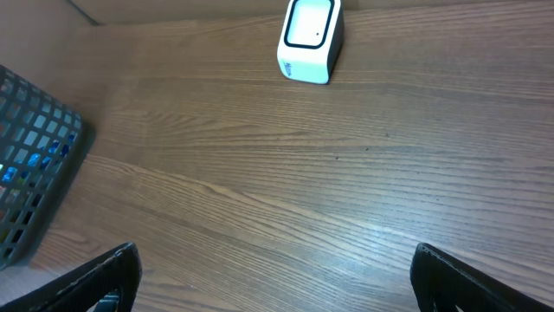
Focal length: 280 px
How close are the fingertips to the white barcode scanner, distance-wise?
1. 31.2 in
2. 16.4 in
2
